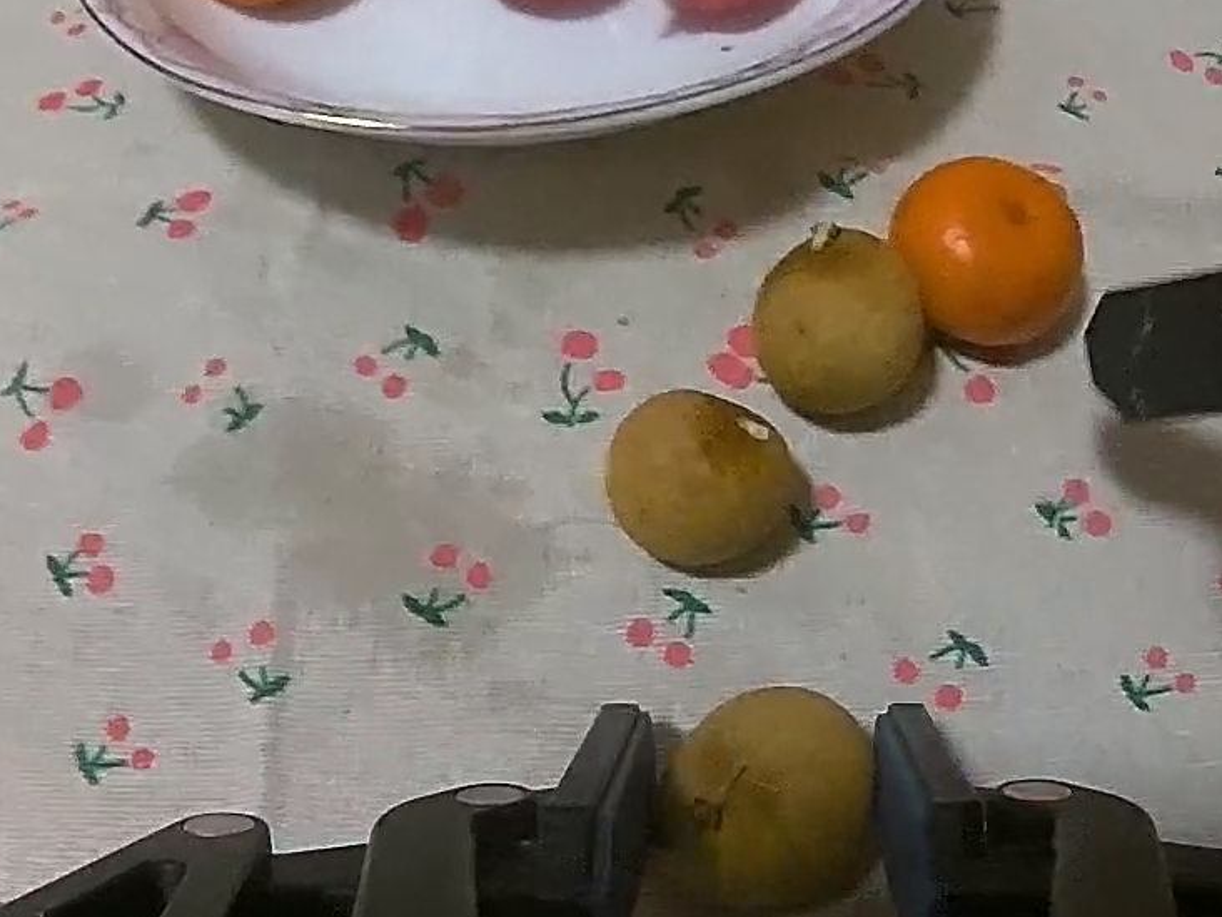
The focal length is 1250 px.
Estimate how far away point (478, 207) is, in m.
0.218
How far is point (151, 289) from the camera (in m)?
0.200
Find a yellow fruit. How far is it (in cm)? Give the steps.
Pixel: (760, 822)
Edges: (765, 689), (765, 911)
Apparent size = 911 - 689 = 222 px
Real size ≈ 2.8 cm
Distance from the camera = focal length * real size / apparent size = 1250 * 2.8 / 222 = 15.8 cm
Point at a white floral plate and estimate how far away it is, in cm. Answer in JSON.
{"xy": [399, 45], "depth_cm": 22.6}
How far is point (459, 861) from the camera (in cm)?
9.3
